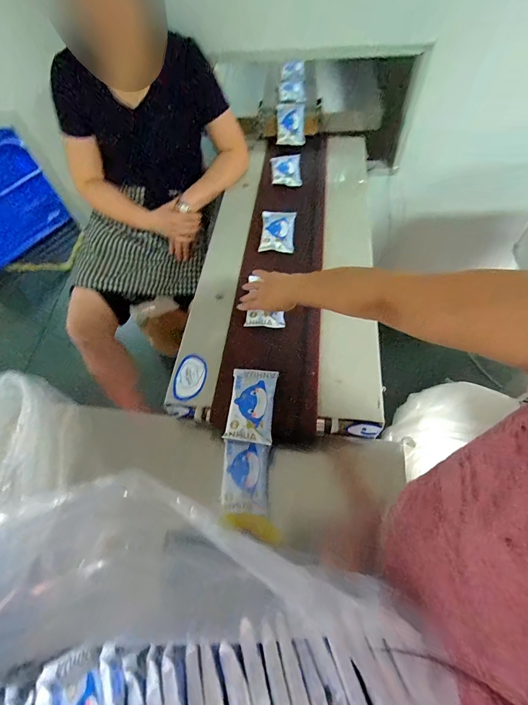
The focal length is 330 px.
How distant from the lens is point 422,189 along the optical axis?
3.757ft

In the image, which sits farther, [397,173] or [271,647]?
[397,173]

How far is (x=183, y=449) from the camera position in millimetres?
762

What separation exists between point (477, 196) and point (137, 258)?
1184mm

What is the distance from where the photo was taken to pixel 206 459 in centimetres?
76.7

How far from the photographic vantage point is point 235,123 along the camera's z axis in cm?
87.7

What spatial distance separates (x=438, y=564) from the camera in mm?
297

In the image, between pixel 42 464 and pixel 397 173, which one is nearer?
pixel 42 464

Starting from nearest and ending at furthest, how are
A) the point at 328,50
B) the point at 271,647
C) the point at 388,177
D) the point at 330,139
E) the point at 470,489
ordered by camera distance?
the point at 470,489, the point at 271,647, the point at 328,50, the point at 330,139, the point at 388,177

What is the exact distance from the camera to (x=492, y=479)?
0.255 metres

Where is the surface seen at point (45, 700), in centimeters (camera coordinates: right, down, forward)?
(-18.6, 29.6, 27.8)

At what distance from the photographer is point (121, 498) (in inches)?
12.56

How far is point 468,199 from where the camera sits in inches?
46.41

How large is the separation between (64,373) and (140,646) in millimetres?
1724

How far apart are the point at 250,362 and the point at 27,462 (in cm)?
45.7

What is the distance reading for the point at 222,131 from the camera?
0.905 metres

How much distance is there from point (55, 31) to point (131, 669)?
1.306 meters

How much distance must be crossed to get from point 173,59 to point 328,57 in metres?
0.409

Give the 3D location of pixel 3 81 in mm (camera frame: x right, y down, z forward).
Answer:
(-755, -783, 945)

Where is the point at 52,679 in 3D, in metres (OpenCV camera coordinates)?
(-0.187, 0.289, 0.288)

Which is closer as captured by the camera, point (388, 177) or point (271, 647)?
point (271, 647)

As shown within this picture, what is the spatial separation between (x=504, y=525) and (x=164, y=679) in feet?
1.162

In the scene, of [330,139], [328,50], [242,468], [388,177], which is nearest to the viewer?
[242,468]
